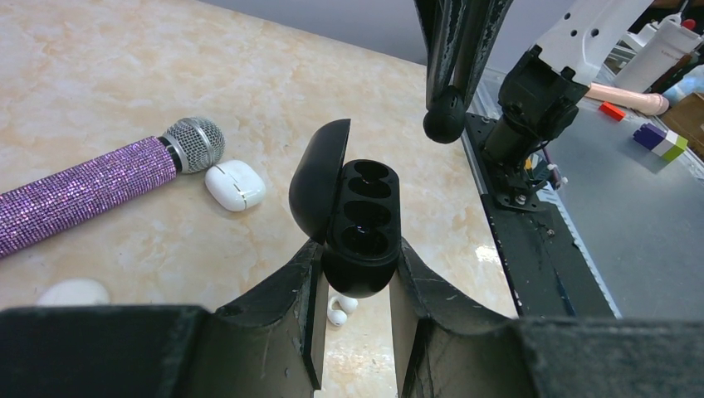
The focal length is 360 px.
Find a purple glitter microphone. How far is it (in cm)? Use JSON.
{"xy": [50, 205], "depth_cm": 24.9}
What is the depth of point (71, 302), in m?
0.222
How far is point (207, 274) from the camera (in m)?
0.284
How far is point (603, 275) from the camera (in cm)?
41.8
